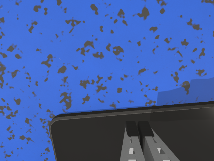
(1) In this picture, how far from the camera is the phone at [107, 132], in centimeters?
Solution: 13.6 cm
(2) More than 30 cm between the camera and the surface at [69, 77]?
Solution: No
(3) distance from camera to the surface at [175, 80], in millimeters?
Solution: 132 mm
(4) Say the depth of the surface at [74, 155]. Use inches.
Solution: 5.6 in
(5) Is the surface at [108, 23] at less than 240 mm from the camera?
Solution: Yes
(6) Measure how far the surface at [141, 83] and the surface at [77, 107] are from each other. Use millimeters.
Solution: 54 mm
